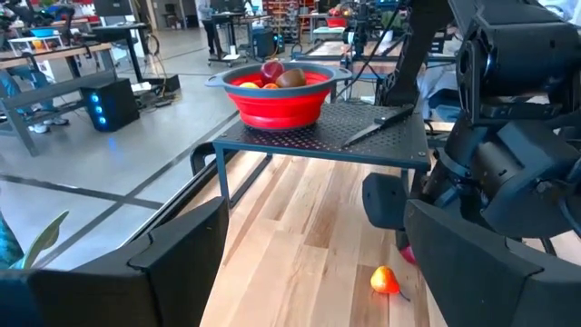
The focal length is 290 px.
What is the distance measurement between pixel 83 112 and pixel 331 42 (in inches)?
126.93

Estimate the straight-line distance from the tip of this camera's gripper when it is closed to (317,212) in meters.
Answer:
0.408

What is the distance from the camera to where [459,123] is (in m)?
0.284

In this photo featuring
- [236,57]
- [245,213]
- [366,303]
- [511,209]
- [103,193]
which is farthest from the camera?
[236,57]

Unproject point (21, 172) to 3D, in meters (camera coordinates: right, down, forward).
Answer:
(-2.266, 0.051, 2.431)

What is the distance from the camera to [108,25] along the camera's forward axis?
3.542 metres

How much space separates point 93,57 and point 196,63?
2.403m

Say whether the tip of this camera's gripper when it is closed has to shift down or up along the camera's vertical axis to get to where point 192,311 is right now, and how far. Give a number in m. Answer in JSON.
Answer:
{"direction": "down", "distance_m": 0.020}

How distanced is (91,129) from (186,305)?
3.804 metres

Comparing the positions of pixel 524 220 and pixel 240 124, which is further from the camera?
pixel 240 124

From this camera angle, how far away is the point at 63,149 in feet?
9.077

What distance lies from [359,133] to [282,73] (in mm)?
169

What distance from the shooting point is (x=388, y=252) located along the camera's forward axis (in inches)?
16.71

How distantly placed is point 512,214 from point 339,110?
374mm

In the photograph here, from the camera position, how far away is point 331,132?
47.1cm

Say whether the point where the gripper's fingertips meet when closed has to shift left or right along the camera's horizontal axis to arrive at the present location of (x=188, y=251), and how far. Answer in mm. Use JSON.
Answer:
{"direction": "left", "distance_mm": 36}

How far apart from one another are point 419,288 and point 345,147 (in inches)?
8.15

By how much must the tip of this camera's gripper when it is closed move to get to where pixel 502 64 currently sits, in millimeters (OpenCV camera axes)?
(152, -97, 115)

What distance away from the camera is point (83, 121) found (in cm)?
339.7

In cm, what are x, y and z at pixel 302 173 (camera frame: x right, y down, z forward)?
(2.2, 1.7, 62.5)

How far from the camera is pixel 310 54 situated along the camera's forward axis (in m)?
1.874

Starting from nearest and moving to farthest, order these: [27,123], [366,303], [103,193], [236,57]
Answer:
[366,303] → [103,193] → [27,123] → [236,57]

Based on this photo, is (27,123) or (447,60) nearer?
(447,60)

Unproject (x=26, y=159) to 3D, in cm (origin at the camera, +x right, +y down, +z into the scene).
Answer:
(-239.6, -6.0, 262.3)

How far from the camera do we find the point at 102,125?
308.6 cm

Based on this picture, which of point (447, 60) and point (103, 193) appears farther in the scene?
point (103, 193)

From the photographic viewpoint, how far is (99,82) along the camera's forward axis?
3055 mm
